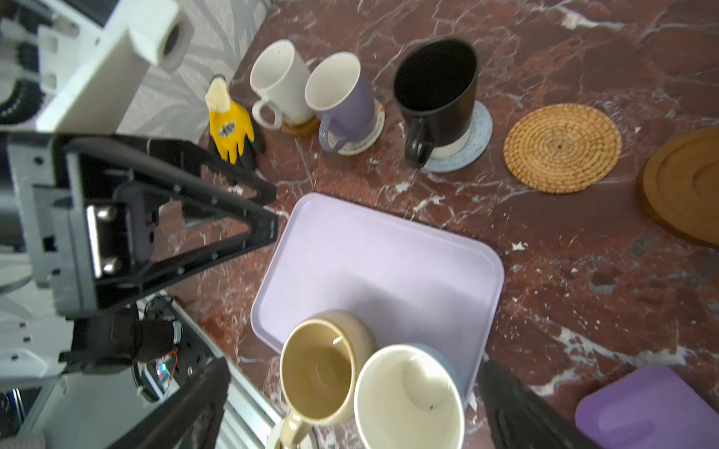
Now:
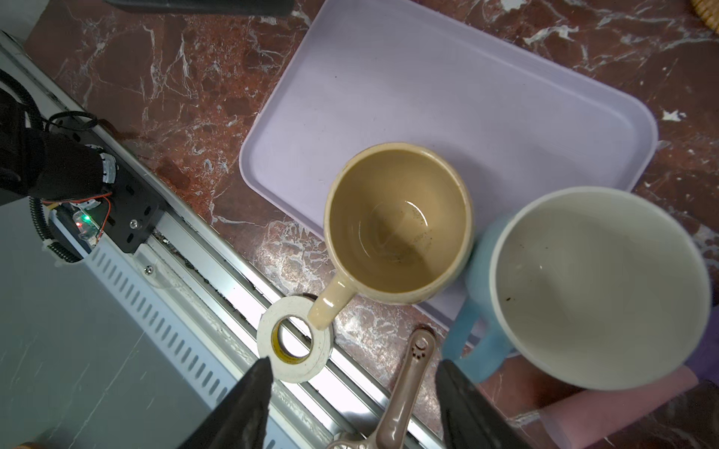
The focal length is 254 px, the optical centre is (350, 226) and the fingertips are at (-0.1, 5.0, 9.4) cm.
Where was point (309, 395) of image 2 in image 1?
out of view
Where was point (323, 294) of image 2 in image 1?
[288, 420]
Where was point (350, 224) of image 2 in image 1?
[304, 364]
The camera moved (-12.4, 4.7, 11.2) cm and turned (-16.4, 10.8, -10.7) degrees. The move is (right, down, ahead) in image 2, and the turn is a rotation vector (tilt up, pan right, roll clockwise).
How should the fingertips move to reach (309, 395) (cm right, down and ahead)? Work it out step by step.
Same point in image 1: out of view, so can't triangulate
Depth by eye ≈ 23.7 cm
Right of the camera ≈ -3.8 cm
Down from the camera ≈ 14.8 cm
From the fingertips = (right, down, depth) - fingertips = (-3.8, 14.8, 23.7) - (-0.1, 5.0, 9.4) = (-3.7, 9.8, 14.3) cm
If I closed now, would that point be between the fingertips? no
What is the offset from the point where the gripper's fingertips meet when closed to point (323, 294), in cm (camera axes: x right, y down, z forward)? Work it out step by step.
Same point in image 1: (288, 420)
Lens distortion: small
Corrected for the turn = (288, 420) rotated by (16.4, -10.8, 10.7) degrees = (221, 316)
Shift in x = 221 - 323 = -102 px
Pixels from centre = 221 - 350 = -129 px
Depth = (focal length · move right - pixels from centre · move ahead) / shift = (254 · (-12.4) - (-129) · 11.2) / (-102) = (-3149.6 - (-1444.8)) / (-102) = -1704.8 / (-102) = 16.7 cm
Right of the camera ≈ -1.8 cm
Down from the camera ≈ 4.2 cm
From the fingertips = (right, down, depth) - fingertips = (-1.8, 4.2, 16.7) - (-0.1, 5.0, 9.4) = (-1.7, -0.8, 7.3) cm
If I closed now, would that point be between the fingertips? no
